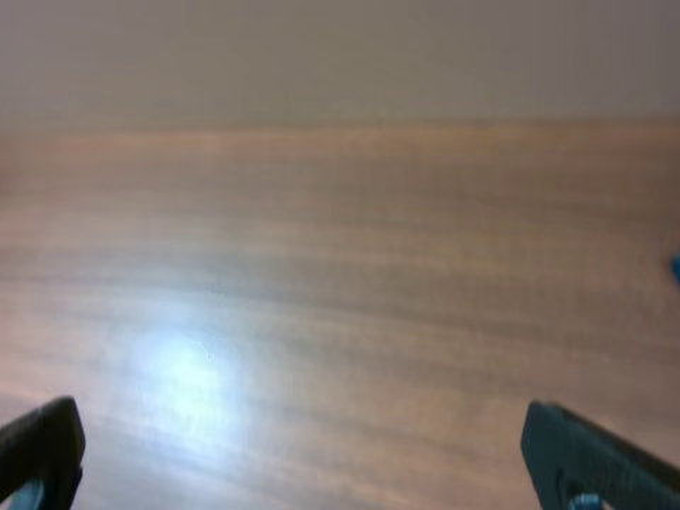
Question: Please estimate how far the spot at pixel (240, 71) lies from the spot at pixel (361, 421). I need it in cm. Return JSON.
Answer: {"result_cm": 38.3}

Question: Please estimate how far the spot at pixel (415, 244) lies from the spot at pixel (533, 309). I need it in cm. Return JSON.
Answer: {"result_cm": 11.9}

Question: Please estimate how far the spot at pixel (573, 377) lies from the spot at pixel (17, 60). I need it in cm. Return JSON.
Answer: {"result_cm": 70.5}

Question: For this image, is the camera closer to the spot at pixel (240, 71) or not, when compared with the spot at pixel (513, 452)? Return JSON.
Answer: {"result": false}

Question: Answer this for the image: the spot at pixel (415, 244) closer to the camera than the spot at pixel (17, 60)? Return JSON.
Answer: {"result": true}

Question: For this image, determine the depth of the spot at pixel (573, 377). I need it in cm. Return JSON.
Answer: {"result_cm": 36.4}

